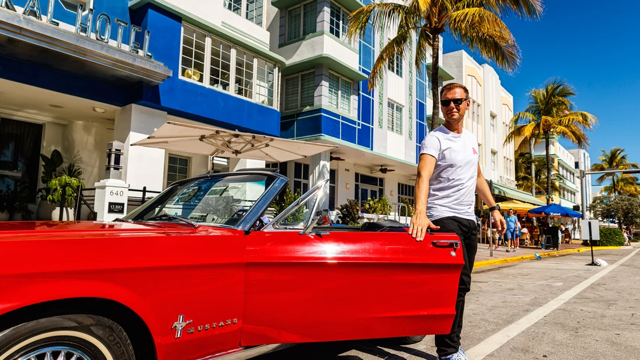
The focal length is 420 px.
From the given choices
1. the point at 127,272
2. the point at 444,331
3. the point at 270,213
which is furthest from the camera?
the point at 270,213

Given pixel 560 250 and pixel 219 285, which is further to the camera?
pixel 560 250

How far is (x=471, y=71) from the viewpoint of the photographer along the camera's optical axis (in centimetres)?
3009

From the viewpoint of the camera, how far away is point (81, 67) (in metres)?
10.0

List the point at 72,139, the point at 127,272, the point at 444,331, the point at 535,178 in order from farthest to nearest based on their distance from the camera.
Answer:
the point at 535,178 → the point at 72,139 → the point at 444,331 → the point at 127,272

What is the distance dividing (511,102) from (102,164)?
35981 millimetres

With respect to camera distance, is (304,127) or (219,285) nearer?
(219,285)

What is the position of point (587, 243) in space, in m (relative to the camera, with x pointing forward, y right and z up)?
(26.89, 17.00, -4.05)

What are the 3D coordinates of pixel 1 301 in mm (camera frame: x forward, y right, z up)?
(1720, -1295, -492)

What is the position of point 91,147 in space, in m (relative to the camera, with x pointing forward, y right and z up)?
(12.89, -6.97, 0.99)

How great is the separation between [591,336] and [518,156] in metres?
39.5

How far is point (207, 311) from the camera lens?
7.54 feet

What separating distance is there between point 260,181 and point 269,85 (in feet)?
40.7

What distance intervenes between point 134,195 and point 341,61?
8882mm

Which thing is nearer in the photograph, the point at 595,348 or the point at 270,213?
the point at 595,348

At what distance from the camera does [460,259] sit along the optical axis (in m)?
2.86

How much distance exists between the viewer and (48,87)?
10.0 metres

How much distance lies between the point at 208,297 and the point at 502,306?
4.81m

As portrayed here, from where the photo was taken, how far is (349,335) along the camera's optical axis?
266 centimetres

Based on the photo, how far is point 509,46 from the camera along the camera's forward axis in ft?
40.9

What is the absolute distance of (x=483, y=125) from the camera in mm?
32094

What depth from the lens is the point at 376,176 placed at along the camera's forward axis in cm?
2223

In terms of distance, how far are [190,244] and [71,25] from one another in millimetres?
10808
